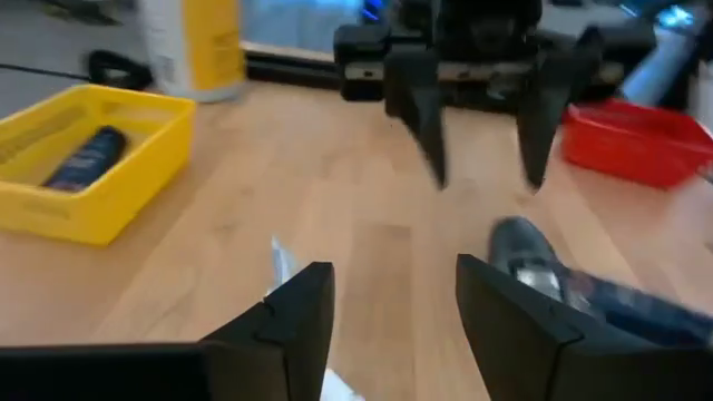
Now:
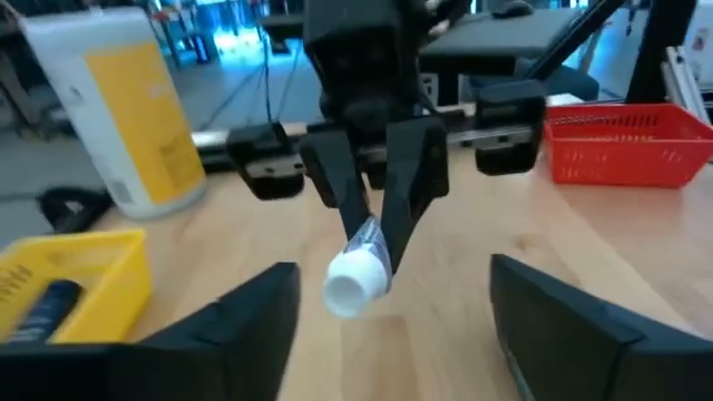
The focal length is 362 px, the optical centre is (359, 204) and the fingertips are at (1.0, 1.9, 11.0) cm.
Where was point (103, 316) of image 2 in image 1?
[146, 167]
